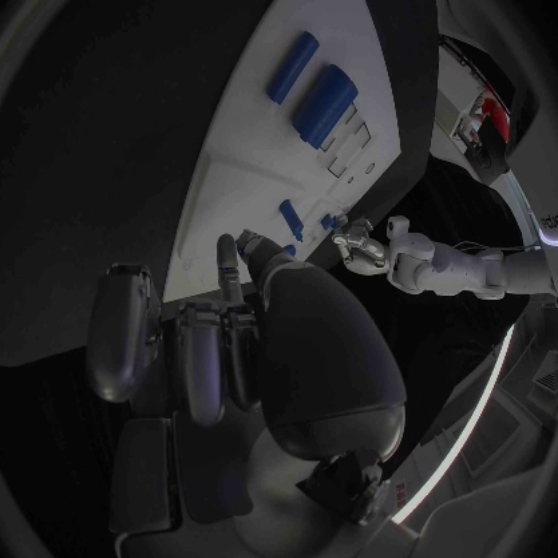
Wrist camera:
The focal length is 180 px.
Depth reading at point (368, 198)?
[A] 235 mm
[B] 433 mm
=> B
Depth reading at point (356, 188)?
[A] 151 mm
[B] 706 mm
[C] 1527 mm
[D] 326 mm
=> D
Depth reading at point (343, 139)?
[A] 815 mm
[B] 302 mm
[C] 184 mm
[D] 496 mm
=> C
